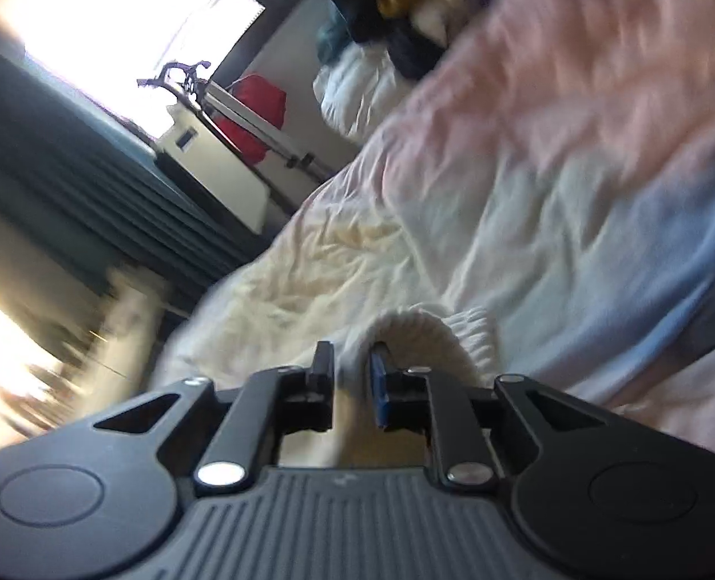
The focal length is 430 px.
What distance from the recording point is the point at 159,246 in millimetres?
1795

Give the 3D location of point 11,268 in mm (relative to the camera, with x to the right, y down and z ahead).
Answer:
(-1711, -63, 1601)

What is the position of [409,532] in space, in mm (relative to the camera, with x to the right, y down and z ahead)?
(7, 33, 50)

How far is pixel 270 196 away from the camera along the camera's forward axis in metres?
1.265

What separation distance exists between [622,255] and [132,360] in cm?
163.7

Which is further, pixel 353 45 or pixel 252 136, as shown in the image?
pixel 252 136

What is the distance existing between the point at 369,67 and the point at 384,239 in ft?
2.535

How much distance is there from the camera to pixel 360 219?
1.500ft

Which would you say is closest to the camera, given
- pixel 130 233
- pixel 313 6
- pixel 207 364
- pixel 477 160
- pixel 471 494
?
pixel 471 494

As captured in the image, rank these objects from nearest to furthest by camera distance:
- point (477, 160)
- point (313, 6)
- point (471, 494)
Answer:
point (471, 494) < point (477, 160) < point (313, 6)

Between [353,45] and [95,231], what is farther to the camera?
[95,231]

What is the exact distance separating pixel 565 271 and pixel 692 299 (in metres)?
0.093

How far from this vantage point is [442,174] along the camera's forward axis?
375 millimetres

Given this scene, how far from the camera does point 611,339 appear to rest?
7.52 inches

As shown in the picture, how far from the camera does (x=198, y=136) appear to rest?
1.042 meters

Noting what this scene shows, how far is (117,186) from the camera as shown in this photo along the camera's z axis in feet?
5.205

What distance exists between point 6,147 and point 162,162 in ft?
4.609

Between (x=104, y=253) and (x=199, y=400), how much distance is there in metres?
2.125

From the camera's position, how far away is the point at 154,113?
1.605 meters

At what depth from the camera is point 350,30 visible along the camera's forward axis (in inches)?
40.22

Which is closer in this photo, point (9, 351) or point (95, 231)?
point (9, 351)

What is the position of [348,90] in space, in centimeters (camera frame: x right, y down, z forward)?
(-2.3, -51.2, 101.3)
